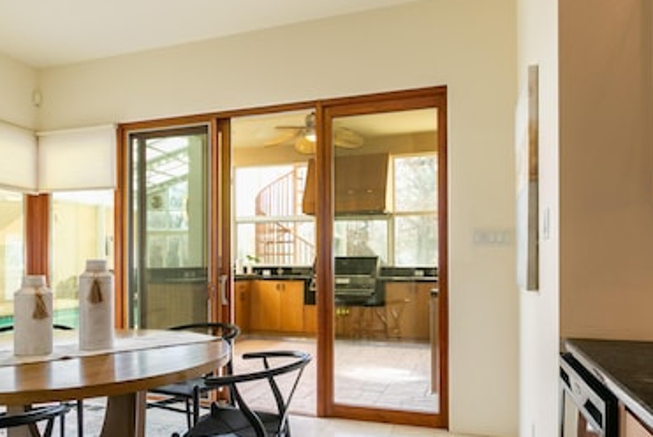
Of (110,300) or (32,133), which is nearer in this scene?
(110,300)

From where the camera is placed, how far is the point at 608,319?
5.79 feet

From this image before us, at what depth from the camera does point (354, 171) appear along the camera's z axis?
3.96 metres

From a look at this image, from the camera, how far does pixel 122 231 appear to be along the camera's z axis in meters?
4.31

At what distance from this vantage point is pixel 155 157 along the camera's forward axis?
4371 mm

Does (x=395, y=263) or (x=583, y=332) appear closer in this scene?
(x=583, y=332)

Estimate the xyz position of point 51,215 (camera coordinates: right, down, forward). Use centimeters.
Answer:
(-251, -2, 454)

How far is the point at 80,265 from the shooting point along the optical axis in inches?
181

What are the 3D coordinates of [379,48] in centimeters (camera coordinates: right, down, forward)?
(35, -116, 379)

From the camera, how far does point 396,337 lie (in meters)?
4.07

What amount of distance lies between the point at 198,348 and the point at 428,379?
2192mm

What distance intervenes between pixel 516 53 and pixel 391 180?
1.13 meters

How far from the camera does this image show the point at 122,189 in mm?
4342

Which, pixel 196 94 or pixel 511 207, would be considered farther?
pixel 196 94

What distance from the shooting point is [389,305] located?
406 cm

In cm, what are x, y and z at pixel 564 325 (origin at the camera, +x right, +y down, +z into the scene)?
(79, 37, 181)

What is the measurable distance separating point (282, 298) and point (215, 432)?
16.5 ft

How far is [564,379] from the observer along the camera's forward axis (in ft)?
5.55

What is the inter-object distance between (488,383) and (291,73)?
257 cm

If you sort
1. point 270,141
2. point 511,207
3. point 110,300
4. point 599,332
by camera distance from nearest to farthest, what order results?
1. point 599,332
2. point 110,300
3. point 511,207
4. point 270,141

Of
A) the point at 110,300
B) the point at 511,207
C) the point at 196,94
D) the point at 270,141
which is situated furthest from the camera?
the point at 270,141

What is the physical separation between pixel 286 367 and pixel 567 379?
0.94 m

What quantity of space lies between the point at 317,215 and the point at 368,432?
1.54 meters
